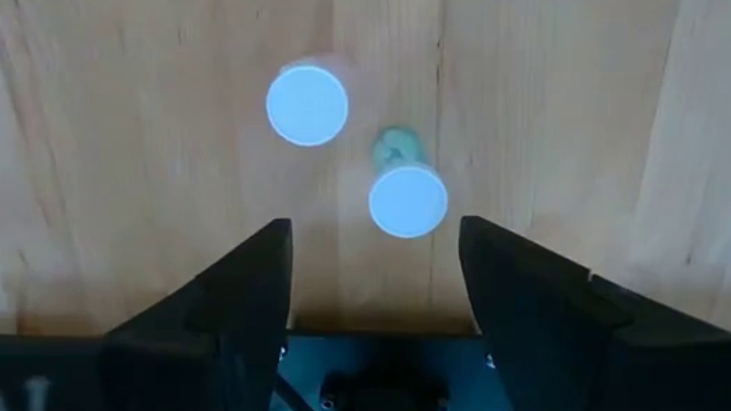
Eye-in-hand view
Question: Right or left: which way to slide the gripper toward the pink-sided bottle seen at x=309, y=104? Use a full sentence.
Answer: For alignment with the pink-sided bottle seen at x=309, y=104, the direction of travel is left.

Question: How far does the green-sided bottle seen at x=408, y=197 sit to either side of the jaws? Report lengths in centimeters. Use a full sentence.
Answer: The TCP must translate sideways to align with the green-sided bottle seen at x=408, y=197, by 1.4 cm right.

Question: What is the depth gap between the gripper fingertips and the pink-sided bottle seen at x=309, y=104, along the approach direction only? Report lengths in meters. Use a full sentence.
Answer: Counting only the direction the gripper points, the pink-sided bottle seen at x=309, y=104 is ahead of the jaw tips by 0.045 m.

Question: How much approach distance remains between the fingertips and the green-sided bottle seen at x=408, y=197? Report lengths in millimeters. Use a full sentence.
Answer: The along-axis distance from the fingertips to the green-sided bottle seen at x=408, y=197 works out to 40 mm.

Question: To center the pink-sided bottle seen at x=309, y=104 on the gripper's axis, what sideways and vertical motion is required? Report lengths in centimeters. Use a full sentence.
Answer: It's 1.8 cm left and 2.3 cm up in the gripper's frame.

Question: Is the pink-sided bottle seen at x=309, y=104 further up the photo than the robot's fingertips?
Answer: Yes.

